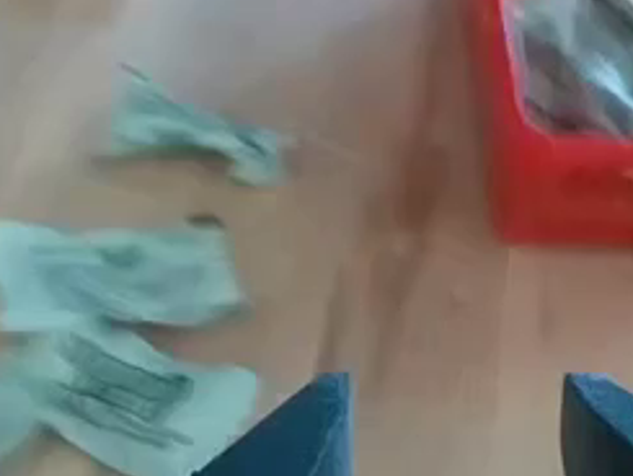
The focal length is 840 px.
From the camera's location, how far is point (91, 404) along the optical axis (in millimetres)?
191

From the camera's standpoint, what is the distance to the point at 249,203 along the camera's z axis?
23.2 centimetres

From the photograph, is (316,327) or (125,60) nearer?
(316,327)

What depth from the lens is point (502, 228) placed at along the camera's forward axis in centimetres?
23.0

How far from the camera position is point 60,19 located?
266 millimetres

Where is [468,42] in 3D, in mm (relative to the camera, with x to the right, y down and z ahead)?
(51, -64, 277)

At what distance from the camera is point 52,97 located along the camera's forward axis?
0.248 m

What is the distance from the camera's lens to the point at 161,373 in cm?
19.6

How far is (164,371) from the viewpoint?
19.6 cm

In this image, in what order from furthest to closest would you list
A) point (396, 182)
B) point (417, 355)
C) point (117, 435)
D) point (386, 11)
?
point (386, 11)
point (396, 182)
point (417, 355)
point (117, 435)

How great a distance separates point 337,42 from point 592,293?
113 mm

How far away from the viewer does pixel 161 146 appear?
0.231m

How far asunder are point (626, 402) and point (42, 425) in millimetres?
139

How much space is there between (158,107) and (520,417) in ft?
0.410

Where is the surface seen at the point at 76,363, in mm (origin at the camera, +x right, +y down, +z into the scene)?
(-54, 28, 195)

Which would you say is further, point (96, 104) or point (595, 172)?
point (96, 104)

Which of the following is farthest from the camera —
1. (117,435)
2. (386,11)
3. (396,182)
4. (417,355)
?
(386,11)

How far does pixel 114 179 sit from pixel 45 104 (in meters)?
0.034

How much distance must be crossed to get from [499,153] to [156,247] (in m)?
0.092

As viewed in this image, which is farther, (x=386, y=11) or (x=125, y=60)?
(x=386, y=11)

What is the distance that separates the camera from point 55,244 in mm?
209

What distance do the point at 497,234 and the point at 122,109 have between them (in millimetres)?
108

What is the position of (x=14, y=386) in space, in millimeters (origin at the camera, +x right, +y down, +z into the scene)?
(-67, 33, 193)
